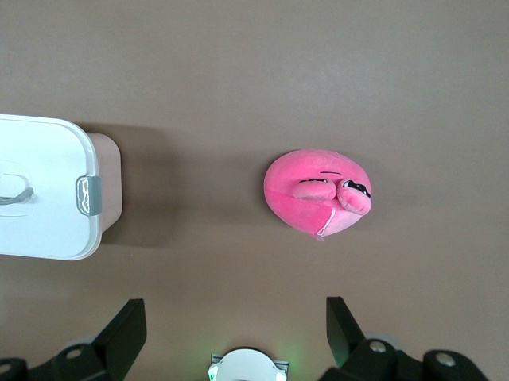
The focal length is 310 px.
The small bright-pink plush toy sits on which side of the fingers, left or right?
Right.

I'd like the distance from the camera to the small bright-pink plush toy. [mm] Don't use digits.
Four hundred thirty-two millimetres.

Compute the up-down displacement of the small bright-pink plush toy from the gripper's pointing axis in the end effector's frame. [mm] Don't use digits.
Thirty-one millimetres up.

